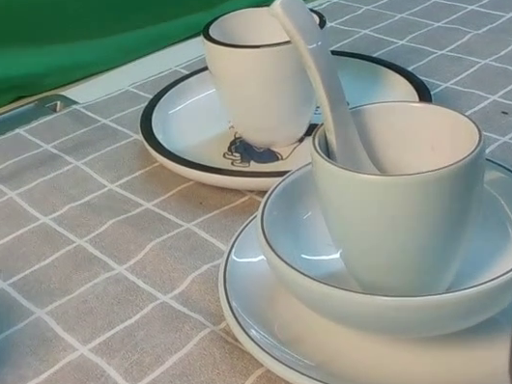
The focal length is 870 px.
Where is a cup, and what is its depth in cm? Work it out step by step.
Pixel: (401, 212)
Edges: (318, 199), (482, 199)
Size in pixels = 482 - 318 = 164 px
Actual size ≈ 6.8 cm
Depth = focal length × actual size / size in pixels = 870 × 6.8 / 164 = 36.1 cm
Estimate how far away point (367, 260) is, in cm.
36.9
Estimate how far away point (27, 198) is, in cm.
53.4
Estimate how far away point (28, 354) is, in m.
0.40
